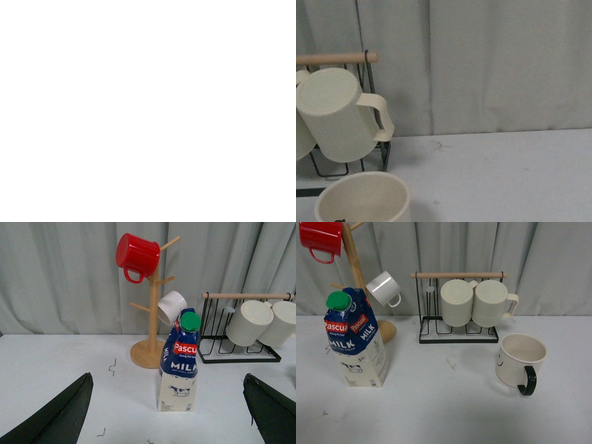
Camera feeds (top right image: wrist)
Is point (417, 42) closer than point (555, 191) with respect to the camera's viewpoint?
No

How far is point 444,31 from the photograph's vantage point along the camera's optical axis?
53.1 centimetres

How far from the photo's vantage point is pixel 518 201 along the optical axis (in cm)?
49.0

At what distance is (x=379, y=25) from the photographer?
529 millimetres

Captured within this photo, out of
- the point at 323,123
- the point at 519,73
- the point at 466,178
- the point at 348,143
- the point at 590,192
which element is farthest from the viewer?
the point at 519,73

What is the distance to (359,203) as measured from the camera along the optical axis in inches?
16.81

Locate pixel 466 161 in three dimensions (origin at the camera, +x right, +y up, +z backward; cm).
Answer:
(3.5, -7.7, -57.6)

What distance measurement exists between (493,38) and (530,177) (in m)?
0.203

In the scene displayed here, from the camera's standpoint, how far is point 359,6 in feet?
1.673

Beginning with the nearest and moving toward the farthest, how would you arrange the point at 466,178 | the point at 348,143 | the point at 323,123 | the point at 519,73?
1. the point at 323,123
2. the point at 348,143
3. the point at 466,178
4. the point at 519,73

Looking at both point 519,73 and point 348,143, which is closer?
point 348,143

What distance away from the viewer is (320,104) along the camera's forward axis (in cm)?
42.5

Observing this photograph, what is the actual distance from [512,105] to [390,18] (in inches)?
9.17

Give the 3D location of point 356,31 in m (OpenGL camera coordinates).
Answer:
(-0.120, 0.108, -0.532)

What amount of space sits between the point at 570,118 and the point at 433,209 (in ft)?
0.958

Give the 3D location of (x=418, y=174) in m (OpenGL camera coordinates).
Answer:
(-0.037, -0.093, -0.551)

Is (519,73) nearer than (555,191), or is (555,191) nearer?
(555,191)

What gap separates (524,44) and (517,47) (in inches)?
0.40

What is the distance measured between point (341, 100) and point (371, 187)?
0.330ft

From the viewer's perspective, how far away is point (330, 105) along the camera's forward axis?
0.424 m

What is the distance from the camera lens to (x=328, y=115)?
41.9cm

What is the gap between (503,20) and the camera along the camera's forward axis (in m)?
0.530

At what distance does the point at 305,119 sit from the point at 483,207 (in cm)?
24.0
